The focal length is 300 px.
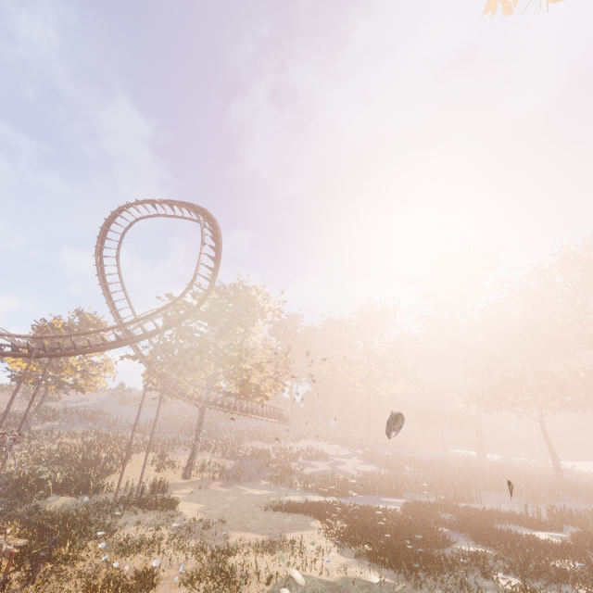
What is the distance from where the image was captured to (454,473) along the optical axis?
37.8m

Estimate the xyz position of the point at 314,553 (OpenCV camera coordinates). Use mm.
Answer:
(681, 9695, 11180)

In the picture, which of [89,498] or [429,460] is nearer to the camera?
[89,498]

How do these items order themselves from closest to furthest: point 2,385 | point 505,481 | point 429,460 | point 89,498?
point 89,498
point 505,481
point 429,460
point 2,385

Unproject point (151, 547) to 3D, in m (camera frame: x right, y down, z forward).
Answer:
(-5.96, 10.30, 12.19)

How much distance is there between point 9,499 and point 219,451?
22.9 meters

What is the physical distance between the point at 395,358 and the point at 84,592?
51758 mm

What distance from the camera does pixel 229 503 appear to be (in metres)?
19.7

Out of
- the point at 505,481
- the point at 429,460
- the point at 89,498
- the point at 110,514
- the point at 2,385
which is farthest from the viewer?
the point at 2,385

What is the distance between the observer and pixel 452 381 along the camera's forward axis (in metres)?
72.2

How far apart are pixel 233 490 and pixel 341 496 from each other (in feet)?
29.8

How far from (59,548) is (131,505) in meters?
5.09

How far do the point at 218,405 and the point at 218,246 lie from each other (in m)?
18.4

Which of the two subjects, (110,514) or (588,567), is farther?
(110,514)

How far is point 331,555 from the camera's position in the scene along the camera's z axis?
35.8 feet

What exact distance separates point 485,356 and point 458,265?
59.7ft

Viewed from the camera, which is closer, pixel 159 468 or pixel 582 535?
pixel 582 535

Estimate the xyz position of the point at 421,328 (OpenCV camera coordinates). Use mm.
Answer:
(21462, 5505, 51062)

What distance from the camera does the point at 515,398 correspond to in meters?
42.1

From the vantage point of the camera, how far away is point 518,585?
831 cm

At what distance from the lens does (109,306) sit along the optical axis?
1060 inches

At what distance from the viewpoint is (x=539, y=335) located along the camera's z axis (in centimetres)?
4050

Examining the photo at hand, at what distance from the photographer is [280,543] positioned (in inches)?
475
